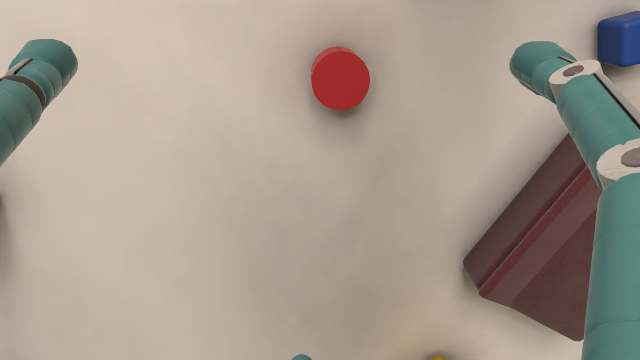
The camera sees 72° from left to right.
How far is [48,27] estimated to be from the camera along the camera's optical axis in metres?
0.342

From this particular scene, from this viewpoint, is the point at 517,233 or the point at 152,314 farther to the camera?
the point at 152,314

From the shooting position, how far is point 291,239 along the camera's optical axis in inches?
16.60

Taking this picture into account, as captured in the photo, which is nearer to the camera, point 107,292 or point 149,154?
point 149,154

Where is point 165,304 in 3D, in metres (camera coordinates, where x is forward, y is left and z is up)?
(0.444, 0.155, -0.125)

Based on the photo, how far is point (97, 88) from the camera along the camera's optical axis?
1.184ft

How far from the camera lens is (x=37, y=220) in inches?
15.89

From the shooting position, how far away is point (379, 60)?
1.185 feet

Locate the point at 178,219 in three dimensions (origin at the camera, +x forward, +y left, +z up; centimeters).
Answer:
(40.9, 13.1, -3.6)

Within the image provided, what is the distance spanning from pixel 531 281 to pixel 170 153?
1.101 ft

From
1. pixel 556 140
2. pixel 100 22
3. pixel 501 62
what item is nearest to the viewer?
pixel 100 22

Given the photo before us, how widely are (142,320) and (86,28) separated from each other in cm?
28.2

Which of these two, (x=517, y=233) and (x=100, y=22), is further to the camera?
(x=517, y=233)

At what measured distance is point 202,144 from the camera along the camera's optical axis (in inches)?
15.05

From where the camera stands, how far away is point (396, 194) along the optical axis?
0.408 meters

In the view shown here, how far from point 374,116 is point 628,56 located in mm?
195

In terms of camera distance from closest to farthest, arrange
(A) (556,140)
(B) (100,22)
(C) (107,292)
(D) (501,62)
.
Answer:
(B) (100,22), (D) (501,62), (A) (556,140), (C) (107,292)

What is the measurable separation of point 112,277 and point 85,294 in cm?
3.5

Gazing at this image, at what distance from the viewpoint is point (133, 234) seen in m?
0.413

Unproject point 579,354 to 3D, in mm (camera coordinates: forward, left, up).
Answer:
(492, -288, -194)

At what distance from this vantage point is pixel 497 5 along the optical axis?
1.143 ft

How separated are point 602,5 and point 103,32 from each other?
1.292 ft

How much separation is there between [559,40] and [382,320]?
30.9 centimetres
